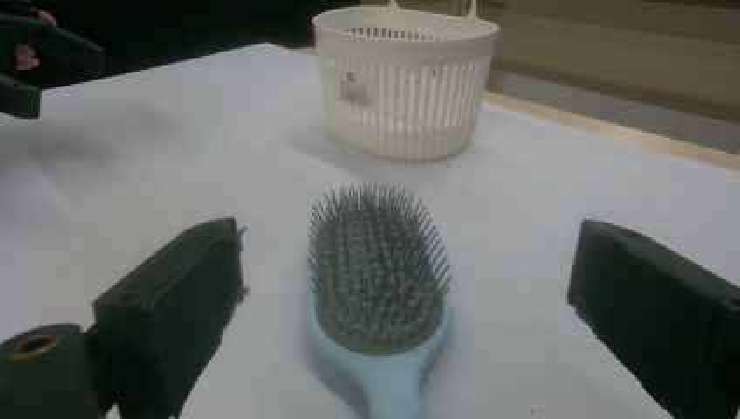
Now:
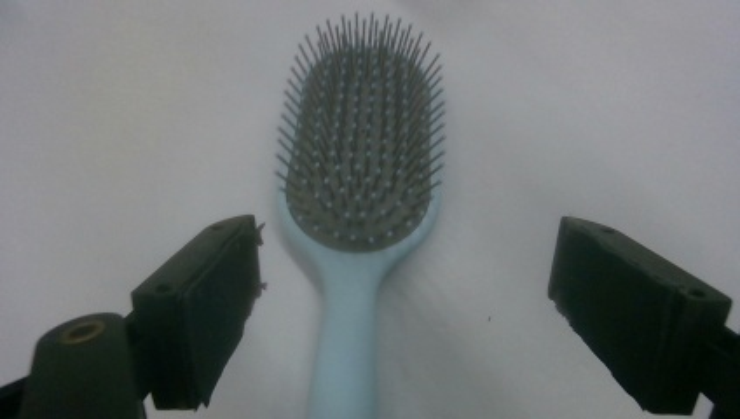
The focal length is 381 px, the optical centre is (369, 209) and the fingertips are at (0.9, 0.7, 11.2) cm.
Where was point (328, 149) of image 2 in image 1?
[351, 274]
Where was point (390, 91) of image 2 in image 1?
[395, 230]
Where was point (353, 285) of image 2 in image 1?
[394, 384]
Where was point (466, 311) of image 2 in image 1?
[509, 408]
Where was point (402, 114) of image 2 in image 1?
[410, 244]
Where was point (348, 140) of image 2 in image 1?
[368, 266]
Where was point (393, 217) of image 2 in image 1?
[416, 318]
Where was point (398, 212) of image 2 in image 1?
[420, 313]
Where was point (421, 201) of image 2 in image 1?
[436, 304]
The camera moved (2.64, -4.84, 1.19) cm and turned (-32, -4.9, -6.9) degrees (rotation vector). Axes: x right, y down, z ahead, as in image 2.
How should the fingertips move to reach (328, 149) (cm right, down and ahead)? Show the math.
In image 1: (351, 274)
Lens distortion: small
With the camera's turn undone = (351, 274) rotated by (32, 4.9, 6.9) degrees = (390, 52)
Parallax in y = 52 - 149 = -97 px
Pixels from centre = 52 - 209 = -157 px
Depth = (focal length * move down - pixels from centre * move ahead) / parallax = (381 * (-4.84) - (-157) * 1.19) / (-97) = (-1844.04 - (-186.83)) / (-97) = -1657.21 / (-97) = 17.1 cm
Right of the camera = (x - centre x) * depth / focal length = (328 - 369) * 17.1 / 381 = -1.8 cm
Down from the camera = (y - centre y) * depth / focal length = (149 - 209) * 17.1 / 381 = -2.7 cm
Offset = (right, down, depth) - fingertips = (-1.8, -2.7, 17.1) - (0.9, 0.7, 11.2) = (-2.7, -3.4, 5.9) cm
Between the fingers? no
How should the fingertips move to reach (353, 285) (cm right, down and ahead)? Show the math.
In image 1: (394, 384)
Lens distortion: small
With the camera's turn undone = (394, 384) rotated by (32, 4.9, 6.9) degrees = (417, 164)
Parallax in y = 164 - 285 = -121 px
Pixels from centre = 164 - 209 = -45 px
Depth = (focal length * move down - pixels from centre * move ahead) / parallax = (381 * (-4.84) - (-45) * 1.19) / (-121) = (-1844.04 - (-53.55)) / (-121) = -1790.49 / (-121) = 14.8 cm
Right of the camera = (x - centre x) * depth / focal length = (353 - 369) * 14.8 / 381 = -0.6 cm
Down from the camera = (y - centre y) * depth / focal length = (285 - 209) * 14.8 / 381 = 3.0 cm
Offset = (right, down, depth) - fingertips = (-0.6, 3.0, 14.8) - (0.9, 0.7, 11.2) = (-1.5, 2.3, 3.6) cm
Between the fingers? no
